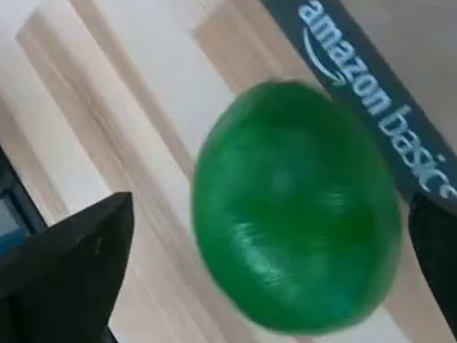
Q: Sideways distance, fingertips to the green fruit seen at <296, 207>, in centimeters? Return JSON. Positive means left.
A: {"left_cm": -0.8}
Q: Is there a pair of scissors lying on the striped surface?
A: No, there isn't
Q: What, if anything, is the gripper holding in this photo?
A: Nothing
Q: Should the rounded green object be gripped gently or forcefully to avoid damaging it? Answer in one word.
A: Gently
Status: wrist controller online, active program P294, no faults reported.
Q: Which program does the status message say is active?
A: P294
